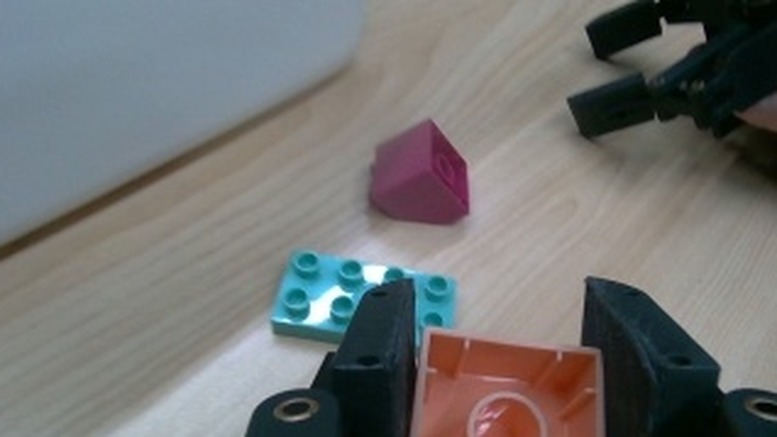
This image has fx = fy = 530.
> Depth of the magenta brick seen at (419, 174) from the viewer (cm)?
Approx. 20.7 cm
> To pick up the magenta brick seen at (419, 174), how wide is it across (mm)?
Approx. 44 mm
